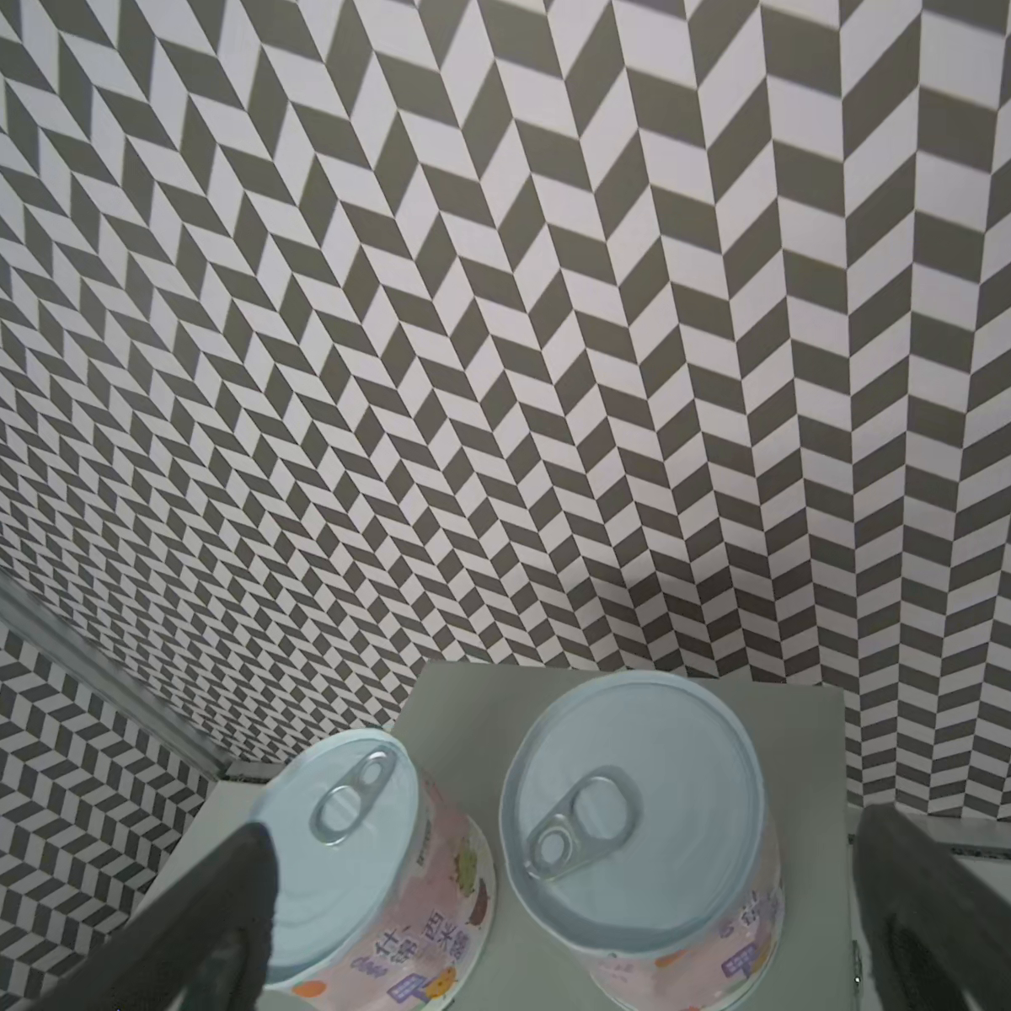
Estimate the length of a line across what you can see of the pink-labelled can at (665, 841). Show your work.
Actual size ≈ 7.1 cm
Endpoints: (506, 860), (775, 829)
Size in the image = sqrt((775 - 506)^2 + (860 - 829)^2) = 271 px
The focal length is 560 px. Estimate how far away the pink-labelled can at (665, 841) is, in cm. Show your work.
Depth = focal length * actual size / size in the image = 560 * 7.1 / 271 = 14.7 cm
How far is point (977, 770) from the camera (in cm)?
43.7
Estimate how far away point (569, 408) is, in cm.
33.1
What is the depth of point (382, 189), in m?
0.279
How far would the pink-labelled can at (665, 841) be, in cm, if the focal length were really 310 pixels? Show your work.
Depth = focal length * actual size / size in the image = 310 * 7.1 / 271 = 8.1 cm
